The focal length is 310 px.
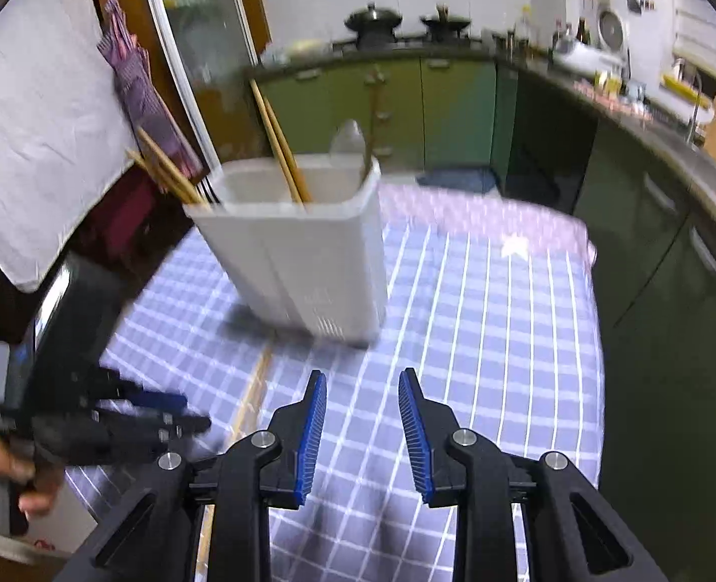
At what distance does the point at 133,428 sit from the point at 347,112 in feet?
5.660

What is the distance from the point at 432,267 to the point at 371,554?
0.297m

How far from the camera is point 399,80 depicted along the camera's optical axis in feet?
4.347

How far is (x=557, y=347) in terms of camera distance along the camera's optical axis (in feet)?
0.854

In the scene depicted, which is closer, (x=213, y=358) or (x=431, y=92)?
(x=213, y=358)

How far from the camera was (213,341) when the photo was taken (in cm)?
32.4

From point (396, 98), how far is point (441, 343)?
156.2 cm

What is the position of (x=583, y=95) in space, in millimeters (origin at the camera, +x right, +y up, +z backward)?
(693, 620, -621)

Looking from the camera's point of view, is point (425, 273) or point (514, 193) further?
point (514, 193)

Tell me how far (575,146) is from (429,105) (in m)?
0.924

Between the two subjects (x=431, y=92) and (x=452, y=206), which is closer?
(x=452, y=206)

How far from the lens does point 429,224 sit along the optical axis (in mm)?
397

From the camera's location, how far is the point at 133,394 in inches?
7.58

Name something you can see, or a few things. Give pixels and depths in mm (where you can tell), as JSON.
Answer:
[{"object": "holder", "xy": [306, 261], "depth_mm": 216}, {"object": "white sheet", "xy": [24, 125]}]

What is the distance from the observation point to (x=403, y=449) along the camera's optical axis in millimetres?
228

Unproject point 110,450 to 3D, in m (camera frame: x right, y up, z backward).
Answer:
(-0.132, -0.082, -0.108)

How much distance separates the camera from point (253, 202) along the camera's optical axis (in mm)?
254

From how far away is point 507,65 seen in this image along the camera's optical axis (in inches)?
41.05
